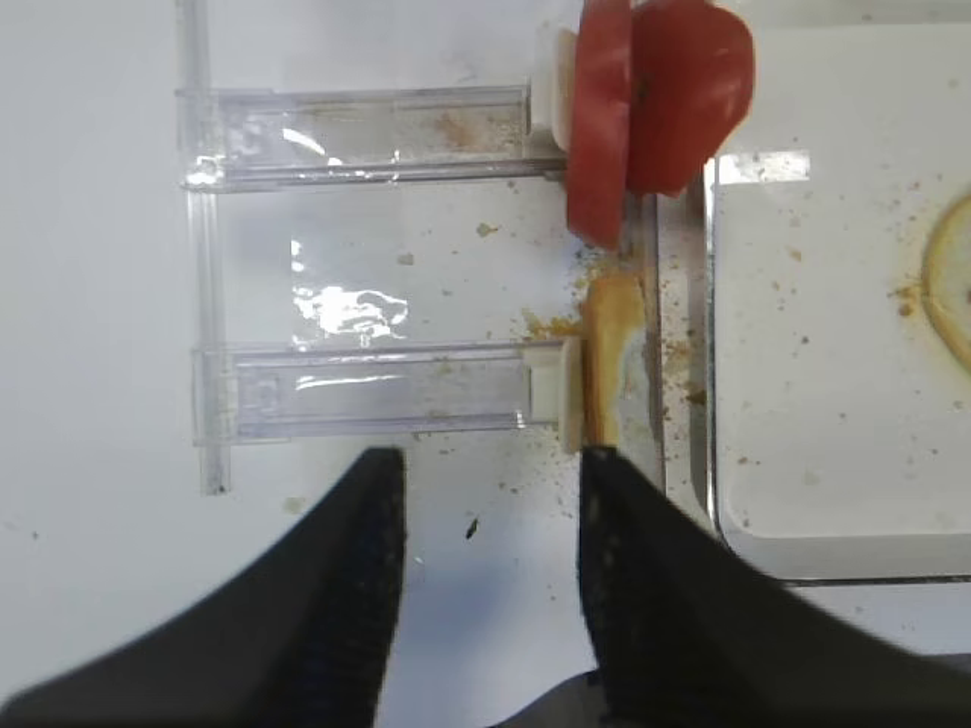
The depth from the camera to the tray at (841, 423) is 29.6 cm.
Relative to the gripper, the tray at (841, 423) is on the right.
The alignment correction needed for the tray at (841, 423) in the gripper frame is 14.1 cm right and 7.3 cm down.
